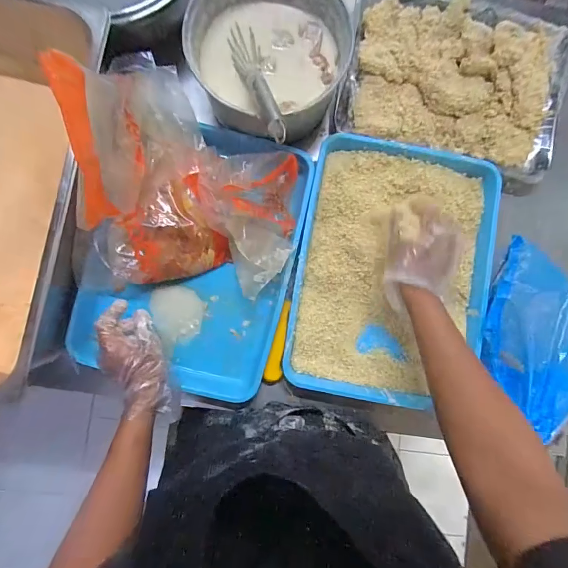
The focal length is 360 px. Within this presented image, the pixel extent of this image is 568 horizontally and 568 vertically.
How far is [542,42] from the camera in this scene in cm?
58.3

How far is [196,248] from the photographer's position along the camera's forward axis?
555mm

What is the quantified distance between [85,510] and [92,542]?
34 millimetres

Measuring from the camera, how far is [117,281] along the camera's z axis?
0.576 meters

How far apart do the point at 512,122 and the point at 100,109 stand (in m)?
0.606

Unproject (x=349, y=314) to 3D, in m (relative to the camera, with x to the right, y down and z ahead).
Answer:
(0.108, 0.050, 0.587)

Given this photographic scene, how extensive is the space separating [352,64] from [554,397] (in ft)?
2.034

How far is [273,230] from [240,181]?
0.367 feet

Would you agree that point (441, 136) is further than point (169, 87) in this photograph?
Yes

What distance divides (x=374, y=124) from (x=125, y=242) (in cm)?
42.8

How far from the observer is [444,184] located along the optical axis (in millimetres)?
590

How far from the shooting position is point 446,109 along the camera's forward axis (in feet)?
1.939

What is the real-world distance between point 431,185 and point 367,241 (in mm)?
142

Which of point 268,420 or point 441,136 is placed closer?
point 268,420

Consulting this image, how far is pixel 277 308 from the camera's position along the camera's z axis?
562mm

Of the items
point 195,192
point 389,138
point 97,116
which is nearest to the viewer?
point 97,116

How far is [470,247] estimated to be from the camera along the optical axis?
593 millimetres

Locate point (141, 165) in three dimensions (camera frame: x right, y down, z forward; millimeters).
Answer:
(-192, -160, 483)

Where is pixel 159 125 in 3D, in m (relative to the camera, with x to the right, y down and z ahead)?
(-0.179, -0.228, 0.514)

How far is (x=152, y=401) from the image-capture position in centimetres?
47.5

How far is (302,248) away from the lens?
56.1cm

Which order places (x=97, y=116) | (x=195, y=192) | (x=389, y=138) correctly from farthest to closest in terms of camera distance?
(x=389, y=138), (x=195, y=192), (x=97, y=116)

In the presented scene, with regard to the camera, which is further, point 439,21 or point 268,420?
point 439,21
